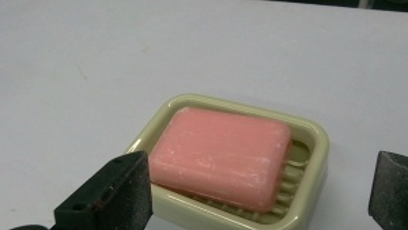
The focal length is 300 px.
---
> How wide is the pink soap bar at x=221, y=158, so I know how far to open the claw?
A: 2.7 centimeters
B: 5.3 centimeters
B
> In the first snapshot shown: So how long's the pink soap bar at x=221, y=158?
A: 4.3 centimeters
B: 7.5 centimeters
B
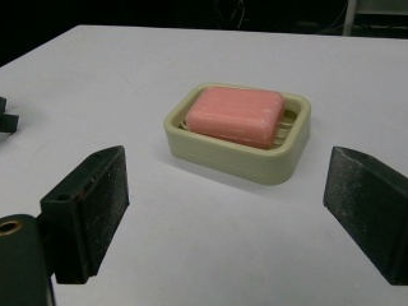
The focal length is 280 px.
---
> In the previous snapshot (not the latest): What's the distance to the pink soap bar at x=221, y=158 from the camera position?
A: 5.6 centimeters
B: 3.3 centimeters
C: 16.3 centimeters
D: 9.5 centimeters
C
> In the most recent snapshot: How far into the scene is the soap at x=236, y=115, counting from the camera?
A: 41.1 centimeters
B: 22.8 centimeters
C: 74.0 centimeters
B
